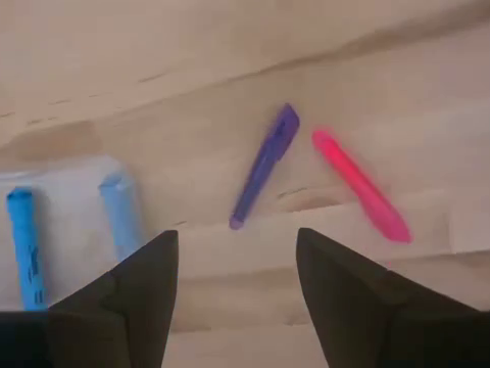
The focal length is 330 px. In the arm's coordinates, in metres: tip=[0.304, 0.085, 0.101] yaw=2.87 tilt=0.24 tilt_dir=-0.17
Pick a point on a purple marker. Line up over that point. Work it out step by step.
Purple marker: pixel (283, 132)
Spot straight below the gripper: (267, 152)
Gap right in the image ~ 0.008 m
Gap up in the image ~ 0.013 m
Image right, in the arm's axes = (cos(yaw), sin(yaw)) = (cos(2.87), sin(2.87)) = (-0.963, 0.268)
Image up, in the arm's axes = (-sin(yaw), cos(yaw)) = (-0.268, -0.963)
Move = gap right * image right + gap up * image up = 0.008 * (-0.963, 0.268) + 0.013 * (-0.268, -0.963) = (-0.011, -0.010) m
Target = tip + move = (0.304, 0.085) + (-0.011, -0.010) = (0.293, 0.075) m
Length of the move = sqrt((-0.011)**2 + (-0.010)**2) = 0.015 m
Already lined up (within 0.02 m)? 0.015 < 0.02, so yes
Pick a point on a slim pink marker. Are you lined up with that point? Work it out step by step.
Slim pink marker: pixel (385, 216)
Spot straight below the gripper: (267, 152)
Gap right in the image ~ 0.076 m
Gap up in the image ~ -0.037 m
Image right, in the arm's axes = (cos(yaw), sin(yaw)) = (cos(2.87), sin(2.87)) = (-0.963, 0.268)
Image up, in the arm's axes = (-sin(yaw), cos(yaw)) = (-0.268, -0.963)
Move = gap right * image right + gap up * image up = 0.076 * (-0.963, 0.268) + (-0.037) * (-0.268, -0.963) = (-0.063, 0.056) m
Target = tip + move = (0.304, 0.085) + (-0.063, 0.056) = (0.241, 0.141) m
Length of the move = sqrt((-0.063)**2 + 0.056**2) = 0.084 m
Lined up (within 0.02 m)? 0.084 >= 0.02, so no
